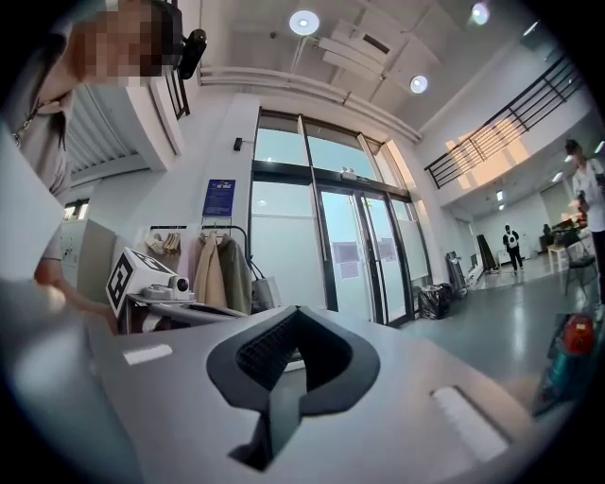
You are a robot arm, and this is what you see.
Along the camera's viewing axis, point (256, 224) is 175.2 cm out.
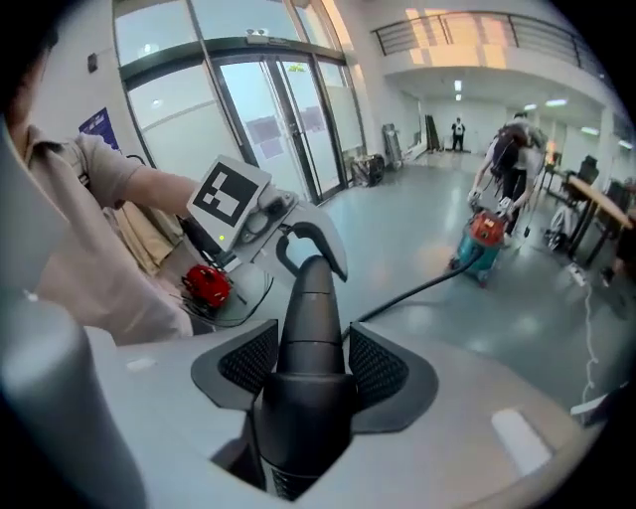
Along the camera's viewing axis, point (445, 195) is 177.4 cm out.
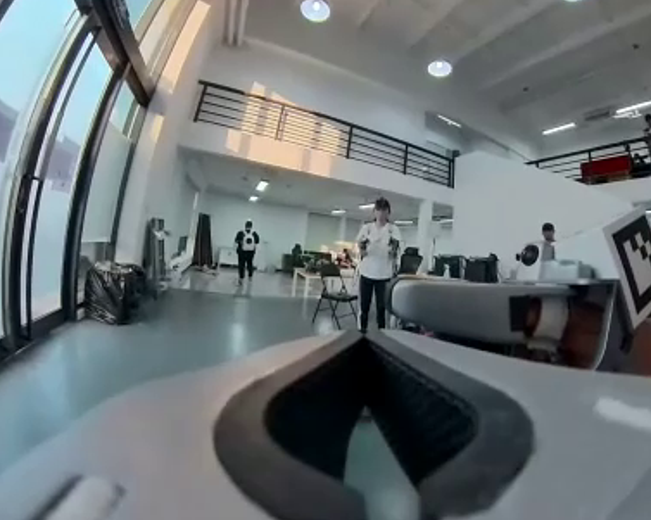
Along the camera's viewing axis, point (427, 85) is 516.1 cm out.
